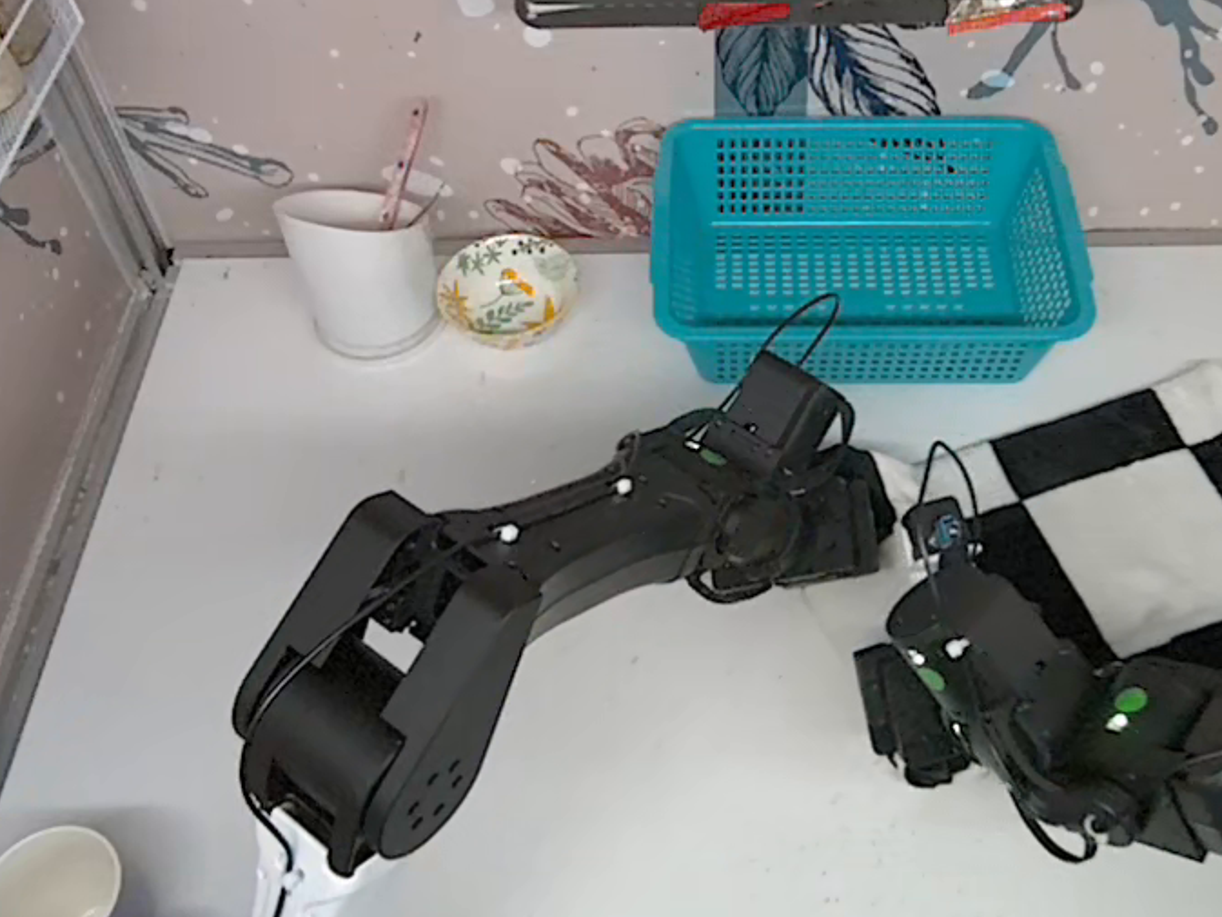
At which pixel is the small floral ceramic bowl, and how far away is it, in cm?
(509, 293), 119.3 cm
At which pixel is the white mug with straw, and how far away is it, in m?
(362, 253), 1.062 m
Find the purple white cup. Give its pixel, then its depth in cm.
(60, 883), 77.8 cm
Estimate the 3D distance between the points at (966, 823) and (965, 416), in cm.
34.4
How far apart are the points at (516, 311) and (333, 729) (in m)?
0.669
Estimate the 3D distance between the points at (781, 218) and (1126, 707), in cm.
69.9
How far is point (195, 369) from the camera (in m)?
1.158
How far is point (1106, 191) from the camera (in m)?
1.230
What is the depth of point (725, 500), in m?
0.716
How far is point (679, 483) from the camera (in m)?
0.715
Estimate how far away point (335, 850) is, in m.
0.551
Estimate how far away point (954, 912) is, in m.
0.854
